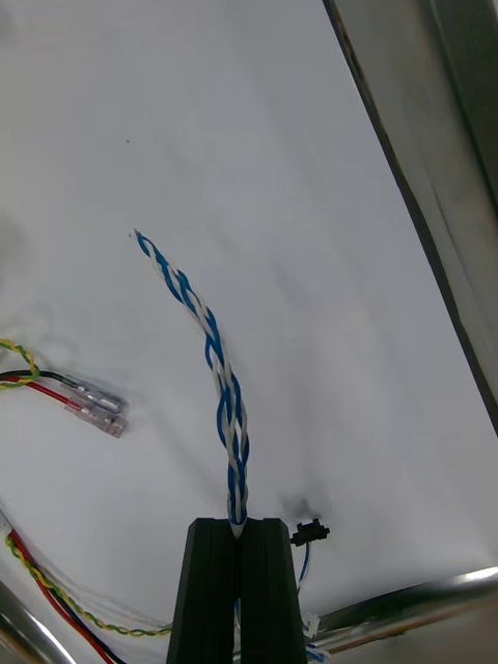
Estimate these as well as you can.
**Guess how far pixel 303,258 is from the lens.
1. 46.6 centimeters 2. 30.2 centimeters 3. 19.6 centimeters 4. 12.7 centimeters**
4.

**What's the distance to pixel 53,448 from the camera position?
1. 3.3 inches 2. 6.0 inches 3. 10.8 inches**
2.

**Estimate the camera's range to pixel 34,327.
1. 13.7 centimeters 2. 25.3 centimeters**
1.

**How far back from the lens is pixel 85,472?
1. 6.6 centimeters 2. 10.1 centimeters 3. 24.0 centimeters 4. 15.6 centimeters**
4.

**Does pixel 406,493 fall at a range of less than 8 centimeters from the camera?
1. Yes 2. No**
2.

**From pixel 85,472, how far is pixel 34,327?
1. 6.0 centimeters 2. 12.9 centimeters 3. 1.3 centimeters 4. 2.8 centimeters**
1.

